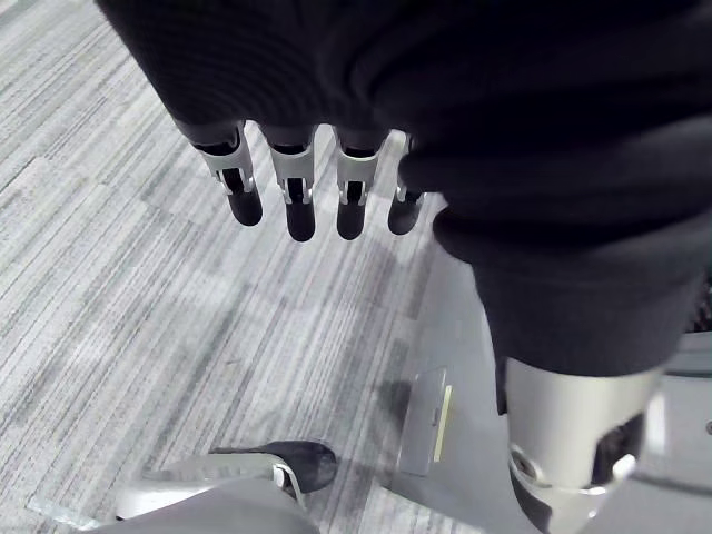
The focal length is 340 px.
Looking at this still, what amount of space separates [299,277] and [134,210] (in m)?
0.293

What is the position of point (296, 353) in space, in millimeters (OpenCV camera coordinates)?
(-107, 121, 531)

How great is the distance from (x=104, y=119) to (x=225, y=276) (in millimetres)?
380

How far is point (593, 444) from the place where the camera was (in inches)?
2.76

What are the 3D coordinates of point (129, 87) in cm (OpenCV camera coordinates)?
(-45.2, -36.7, 64.5)

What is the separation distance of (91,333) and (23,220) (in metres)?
0.219

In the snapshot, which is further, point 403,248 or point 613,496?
point 403,248

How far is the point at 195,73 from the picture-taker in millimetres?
65

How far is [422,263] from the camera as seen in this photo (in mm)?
642

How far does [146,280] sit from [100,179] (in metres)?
0.204

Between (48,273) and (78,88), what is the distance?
37.5cm

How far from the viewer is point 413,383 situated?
55.2 cm

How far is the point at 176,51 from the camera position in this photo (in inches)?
2.34

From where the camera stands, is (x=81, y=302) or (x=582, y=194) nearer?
(x=582, y=194)

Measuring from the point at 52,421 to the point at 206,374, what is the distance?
0.627ft

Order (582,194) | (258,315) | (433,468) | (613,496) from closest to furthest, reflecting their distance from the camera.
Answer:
(582,194) → (613,496) → (433,468) → (258,315)

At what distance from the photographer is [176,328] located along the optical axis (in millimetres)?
506

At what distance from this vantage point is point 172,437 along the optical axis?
0.457 m

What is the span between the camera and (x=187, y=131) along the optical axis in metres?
0.091

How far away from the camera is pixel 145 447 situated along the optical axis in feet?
1.465

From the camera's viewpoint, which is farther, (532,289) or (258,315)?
(258,315)

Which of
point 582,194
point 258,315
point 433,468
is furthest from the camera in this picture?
point 258,315

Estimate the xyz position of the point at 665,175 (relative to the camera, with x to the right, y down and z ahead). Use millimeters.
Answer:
(40, -14, 44)
